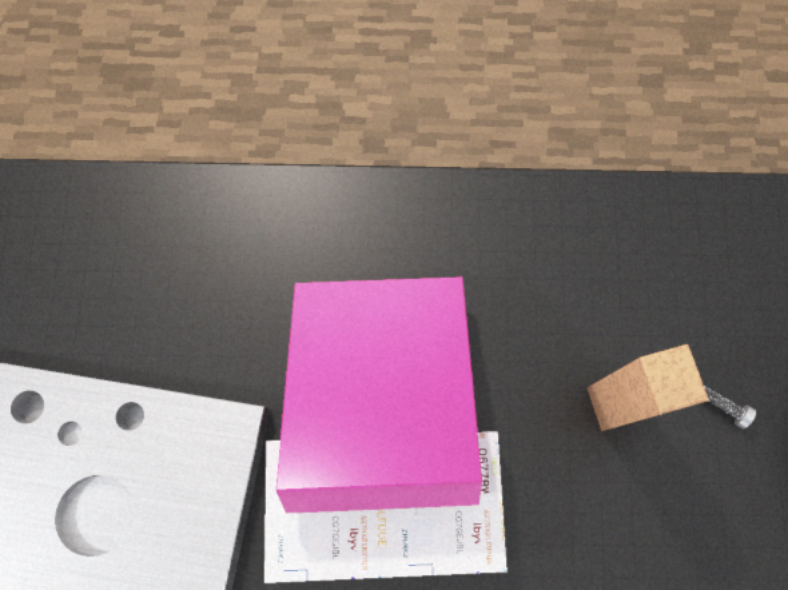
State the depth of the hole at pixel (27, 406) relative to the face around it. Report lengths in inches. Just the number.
0.5
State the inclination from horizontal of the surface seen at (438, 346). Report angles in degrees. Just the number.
23
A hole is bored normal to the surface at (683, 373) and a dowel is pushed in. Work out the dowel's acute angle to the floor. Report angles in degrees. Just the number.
90
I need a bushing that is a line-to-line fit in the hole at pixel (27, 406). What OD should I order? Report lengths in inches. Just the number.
0.6
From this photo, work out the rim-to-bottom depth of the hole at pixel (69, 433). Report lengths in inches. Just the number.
0.2
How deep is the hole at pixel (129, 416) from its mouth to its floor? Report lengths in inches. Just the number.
0.5
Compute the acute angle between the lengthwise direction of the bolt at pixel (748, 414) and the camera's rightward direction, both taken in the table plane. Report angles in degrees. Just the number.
34
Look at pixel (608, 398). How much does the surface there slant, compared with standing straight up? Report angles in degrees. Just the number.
0
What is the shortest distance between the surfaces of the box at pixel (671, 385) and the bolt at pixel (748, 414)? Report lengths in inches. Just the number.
1.1
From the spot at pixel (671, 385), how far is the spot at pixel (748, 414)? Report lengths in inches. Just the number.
4.0
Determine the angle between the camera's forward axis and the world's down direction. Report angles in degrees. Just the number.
15
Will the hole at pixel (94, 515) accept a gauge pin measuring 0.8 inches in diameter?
yes
